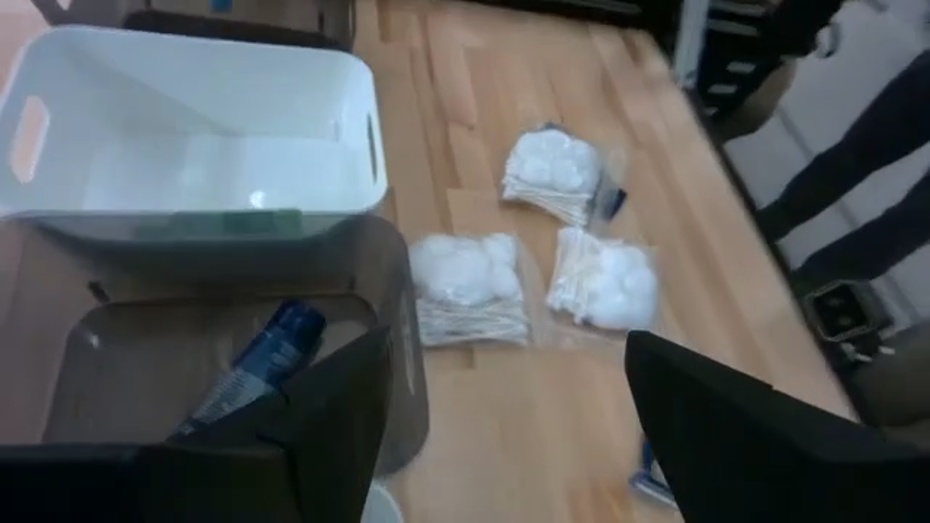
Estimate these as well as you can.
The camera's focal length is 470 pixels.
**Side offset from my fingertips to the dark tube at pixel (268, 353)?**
Should be 12.4 cm left.

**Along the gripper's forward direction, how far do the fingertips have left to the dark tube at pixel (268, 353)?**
The dark tube at pixel (268, 353) is 13.4 cm ahead.

